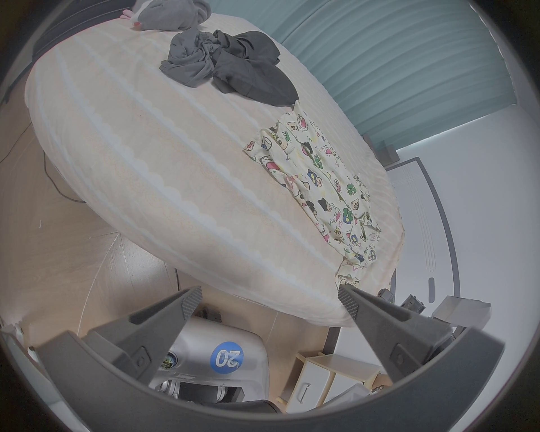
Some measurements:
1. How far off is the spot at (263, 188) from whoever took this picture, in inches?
10 inches.
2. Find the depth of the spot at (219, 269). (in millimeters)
206 millimeters.
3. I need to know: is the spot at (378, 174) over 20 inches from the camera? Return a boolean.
True
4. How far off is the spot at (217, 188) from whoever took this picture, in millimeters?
202 millimeters.
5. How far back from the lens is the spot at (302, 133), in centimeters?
39 centimeters.
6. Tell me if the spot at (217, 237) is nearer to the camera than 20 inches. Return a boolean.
True
